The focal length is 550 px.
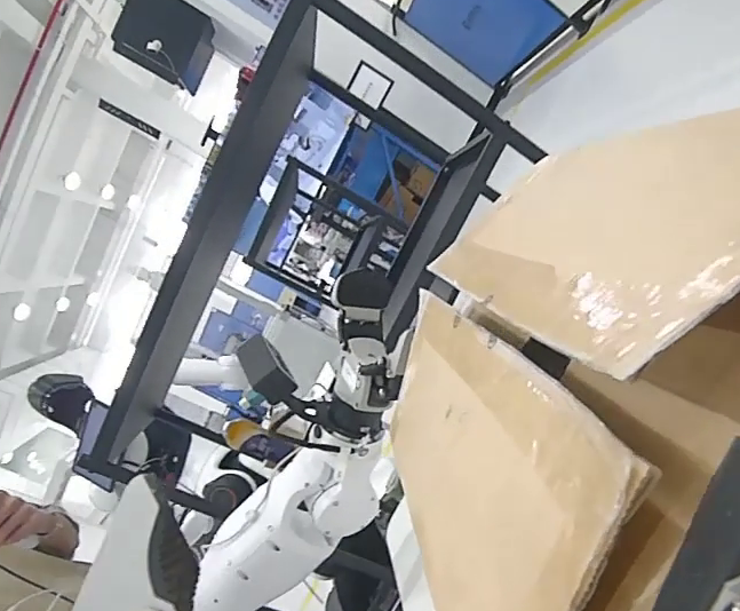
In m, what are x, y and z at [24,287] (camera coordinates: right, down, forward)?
(-2.964, -0.083, 5.347)

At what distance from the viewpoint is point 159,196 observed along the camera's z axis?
18.029ft

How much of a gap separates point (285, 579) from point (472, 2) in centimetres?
383.1

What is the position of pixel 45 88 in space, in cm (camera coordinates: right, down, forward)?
(-235.8, -152.2, 473.6)

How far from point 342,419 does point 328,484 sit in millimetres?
78

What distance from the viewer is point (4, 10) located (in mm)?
4506

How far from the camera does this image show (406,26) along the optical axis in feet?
13.593

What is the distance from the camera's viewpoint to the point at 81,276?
559.1 centimetres

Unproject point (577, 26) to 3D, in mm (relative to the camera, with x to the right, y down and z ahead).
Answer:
(1184, -1593, 3404)

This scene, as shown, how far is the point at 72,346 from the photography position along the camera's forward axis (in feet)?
18.520

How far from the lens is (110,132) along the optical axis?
543.6cm

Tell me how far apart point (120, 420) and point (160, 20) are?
3.365m

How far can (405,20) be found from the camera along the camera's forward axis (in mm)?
4167

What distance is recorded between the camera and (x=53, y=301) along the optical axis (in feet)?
18.262

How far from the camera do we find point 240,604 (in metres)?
0.568
